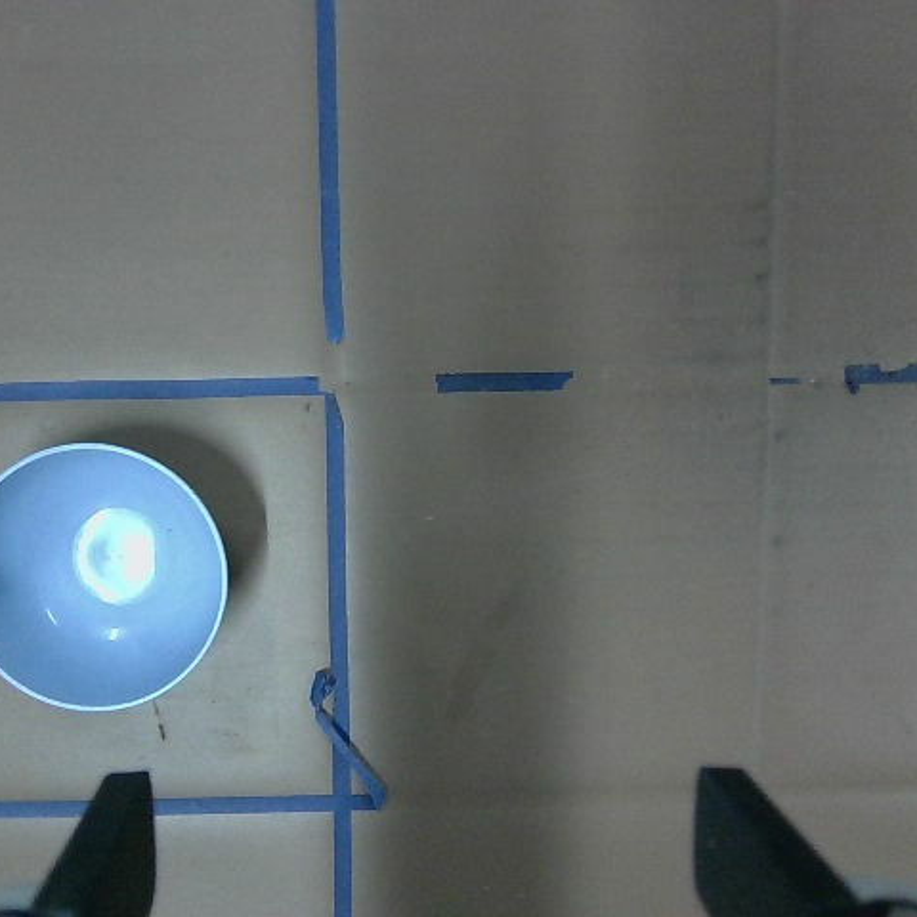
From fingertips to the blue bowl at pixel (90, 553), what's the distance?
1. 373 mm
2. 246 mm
1
